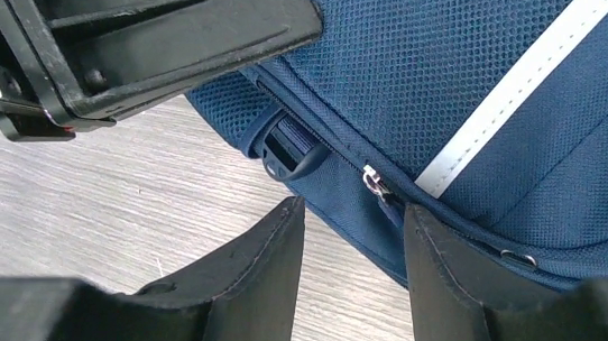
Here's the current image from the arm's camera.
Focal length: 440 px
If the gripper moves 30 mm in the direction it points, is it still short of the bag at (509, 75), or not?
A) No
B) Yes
A

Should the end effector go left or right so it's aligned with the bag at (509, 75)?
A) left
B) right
B

